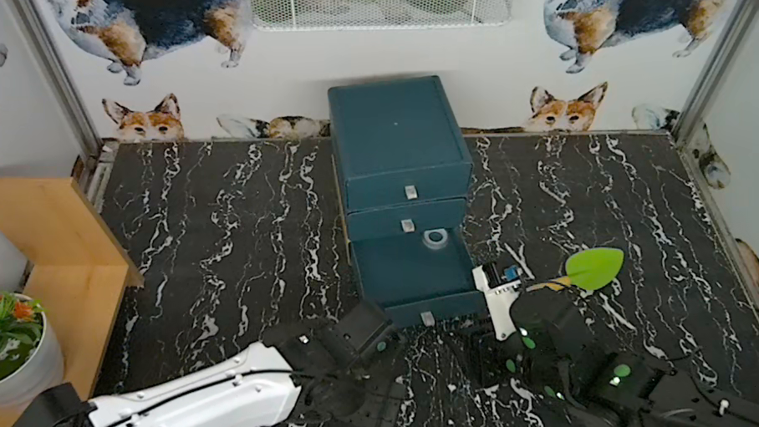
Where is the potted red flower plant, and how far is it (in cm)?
(2, 349), 76.1 cm
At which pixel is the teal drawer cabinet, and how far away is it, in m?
(402, 162), 0.893 m
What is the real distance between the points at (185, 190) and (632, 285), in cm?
80.0
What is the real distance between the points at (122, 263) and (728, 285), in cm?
97.4
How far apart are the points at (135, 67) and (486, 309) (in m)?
0.777
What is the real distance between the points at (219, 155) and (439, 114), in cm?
48.3
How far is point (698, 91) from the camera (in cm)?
118.5
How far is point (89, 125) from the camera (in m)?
1.216
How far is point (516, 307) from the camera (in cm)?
66.8
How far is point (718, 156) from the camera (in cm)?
119.0
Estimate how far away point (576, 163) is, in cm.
121.0
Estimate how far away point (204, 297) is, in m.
1.022
